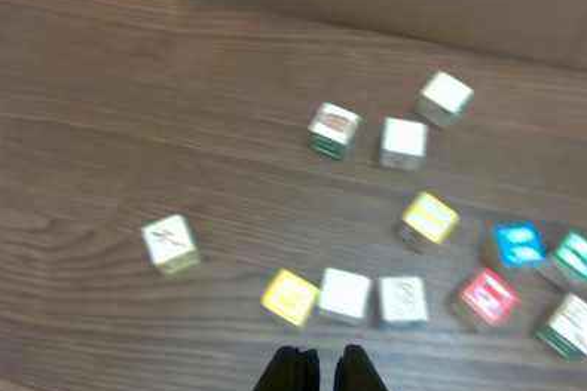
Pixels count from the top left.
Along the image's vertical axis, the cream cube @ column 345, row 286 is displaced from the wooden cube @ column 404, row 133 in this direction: down.
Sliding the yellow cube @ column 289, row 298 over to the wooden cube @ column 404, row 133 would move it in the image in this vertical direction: up.
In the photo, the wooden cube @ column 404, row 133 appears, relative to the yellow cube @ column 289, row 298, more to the right.
